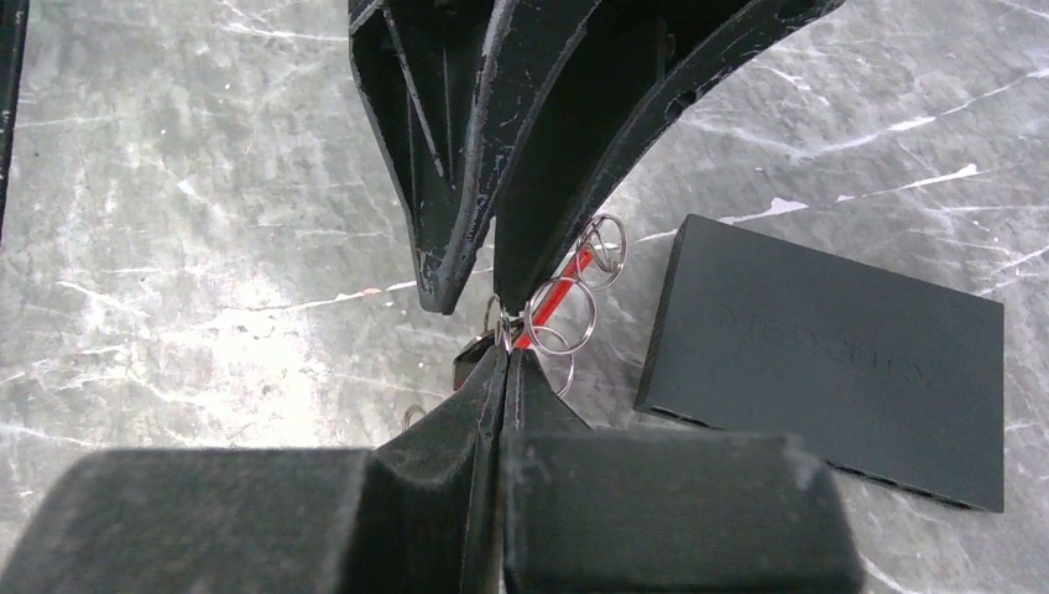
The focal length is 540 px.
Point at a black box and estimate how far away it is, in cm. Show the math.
Position in the image: (818, 347)
Edge pixels: (658, 311), (1003, 411)
Size in the image = √((1003 - 658)² + (411 - 311)²) = 359 px
True size ≈ 16.1 cm
Depth = focal length × true size / size in the image = 540 × 16.1 / 359 = 24.2 cm
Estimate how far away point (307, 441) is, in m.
0.249
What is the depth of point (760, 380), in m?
0.243
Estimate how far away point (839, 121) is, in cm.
32.5
